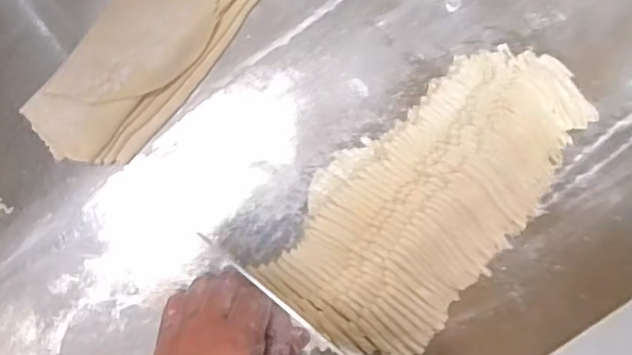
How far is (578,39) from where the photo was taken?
47.5 centimetres

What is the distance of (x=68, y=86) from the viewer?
0.41 meters

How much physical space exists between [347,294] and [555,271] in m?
0.15

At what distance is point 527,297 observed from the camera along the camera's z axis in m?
0.47

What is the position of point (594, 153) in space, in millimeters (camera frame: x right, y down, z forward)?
(193, -19, 475)

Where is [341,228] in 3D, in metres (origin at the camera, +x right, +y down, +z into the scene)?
(0.015, 0.036, 0.438)

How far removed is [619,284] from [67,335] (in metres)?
0.40

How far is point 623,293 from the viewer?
0.47m

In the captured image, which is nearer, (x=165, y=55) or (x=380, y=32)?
(x=165, y=55)

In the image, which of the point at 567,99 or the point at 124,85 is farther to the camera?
the point at 567,99

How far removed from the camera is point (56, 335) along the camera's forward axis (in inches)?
17.14

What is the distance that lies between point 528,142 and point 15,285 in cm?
40.3

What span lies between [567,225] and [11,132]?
16.93 inches

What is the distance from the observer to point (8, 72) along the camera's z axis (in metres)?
0.45

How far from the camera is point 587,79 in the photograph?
477 mm

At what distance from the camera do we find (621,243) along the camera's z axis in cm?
46.8

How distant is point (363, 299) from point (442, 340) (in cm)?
7.9

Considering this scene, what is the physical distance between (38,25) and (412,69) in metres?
0.31

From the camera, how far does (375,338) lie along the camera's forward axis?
17.32 inches

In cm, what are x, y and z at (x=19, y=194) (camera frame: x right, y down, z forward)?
(-24.0, 1.5, 43.6)
